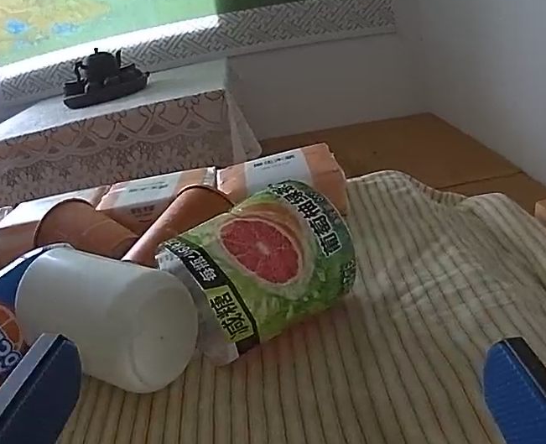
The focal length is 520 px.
Operator: Quick one: depth of the point at (205,417), in millimetres? Answer in JSON.
Robot: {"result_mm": 268}
Operator: Which of the point at (392,393) and the point at (497,7) is the camera farther from? Answer in JSON.
Robot: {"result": "point at (497,7)"}
Operator: Please report the distance between the lens and the point at (13,266). [millimetres] Answer in JSON.
Robot: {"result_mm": 325}
Operator: Report the depth value at the point at (368,241). [millimetres] Answer in JSON.
Robot: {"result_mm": 404}
Operator: How far does the point at (376,384) lie from the point of view of this shot, in millimetres? Answer in JSON.
Robot: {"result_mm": 265}
Operator: the depth at the point at (368,23), in millimetres? Answer in JSON.
Robot: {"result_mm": 1732}
Operator: What's the spatial distance between the point at (368,23) and the point at (205,417), in millimetres? Answer in JSON.
Robot: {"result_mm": 1718}
